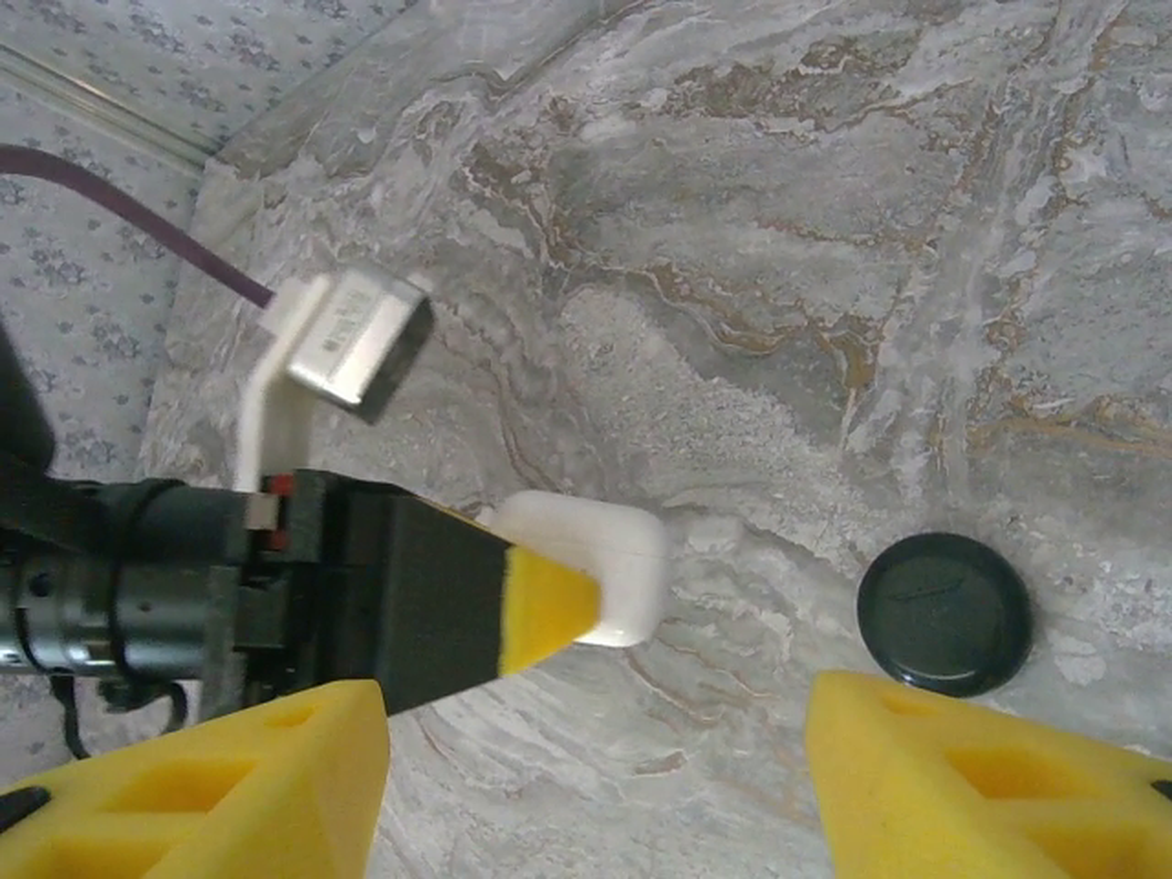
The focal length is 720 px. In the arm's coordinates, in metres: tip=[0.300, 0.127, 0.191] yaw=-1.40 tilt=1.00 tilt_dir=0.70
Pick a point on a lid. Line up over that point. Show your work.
Lid: at (945, 621)
Spot straight below the gripper: (945, 704)
Offset right in the picture ≈ 0.008 m
Offset up in the picture ≈ 0.023 m
Picture right, in the arm's axes = (cos(yaw), sin(yaw)) = (cos(-1.40), sin(-1.40)) = (0.170, -0.985)
Picture up, in the arm's axes = (-sin(yaw), cos(yaw)) = (0.985, 0.170)
Move = offset right × picture right + offset up × picture up = 0.008 × (0.170, -0.985) + 0.023 × (0.985, 0.170) = (0.024, -0.004) m
New position = tip + move = (0.300, 0.127) + (0.024, -0.004) = (0.324, 0.123) m
Length of the move = √(0.024² + (-0.004)²) = 0.024 m
Already lined up (within 0.02 m)? 0.024 ≥ 0.02, so no
